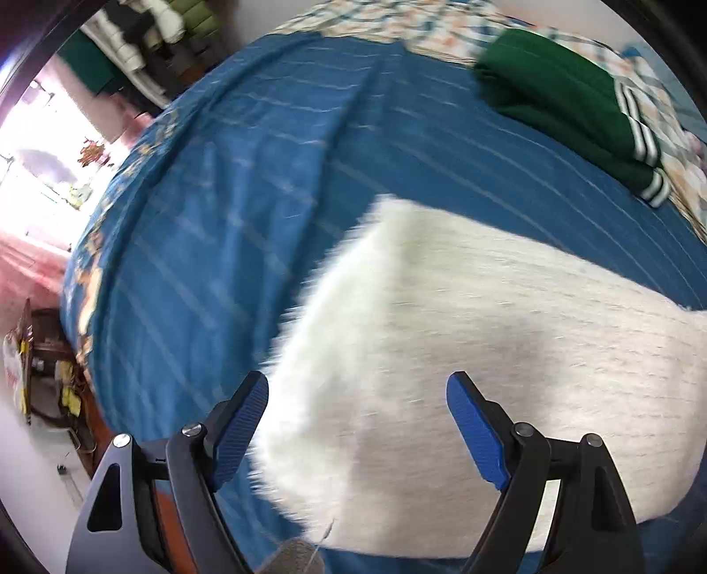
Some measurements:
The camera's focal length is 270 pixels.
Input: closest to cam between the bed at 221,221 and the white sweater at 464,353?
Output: The white sweater
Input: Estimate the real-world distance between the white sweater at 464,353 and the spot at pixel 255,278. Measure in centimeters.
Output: 18.5 centimeters
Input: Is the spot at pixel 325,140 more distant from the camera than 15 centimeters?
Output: Yes
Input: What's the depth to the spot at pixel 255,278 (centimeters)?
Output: 23.4 centimeters
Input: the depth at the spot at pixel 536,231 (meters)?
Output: 0.213 meters
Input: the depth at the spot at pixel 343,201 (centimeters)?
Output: 24.8 centimeters
